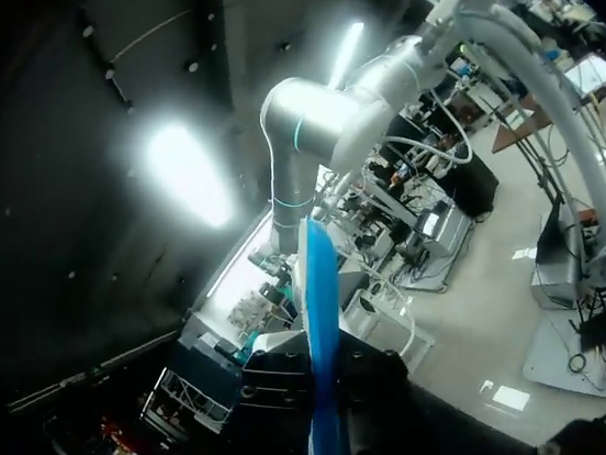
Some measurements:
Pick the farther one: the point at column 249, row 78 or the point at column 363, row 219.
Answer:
point at column 363, row 219
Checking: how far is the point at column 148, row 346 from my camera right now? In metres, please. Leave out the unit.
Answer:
3.4
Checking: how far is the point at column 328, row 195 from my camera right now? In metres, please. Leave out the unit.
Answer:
1.6
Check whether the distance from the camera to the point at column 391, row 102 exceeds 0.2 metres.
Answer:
yep
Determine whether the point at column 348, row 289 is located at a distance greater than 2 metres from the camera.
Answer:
nope
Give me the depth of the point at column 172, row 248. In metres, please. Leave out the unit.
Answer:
3.0
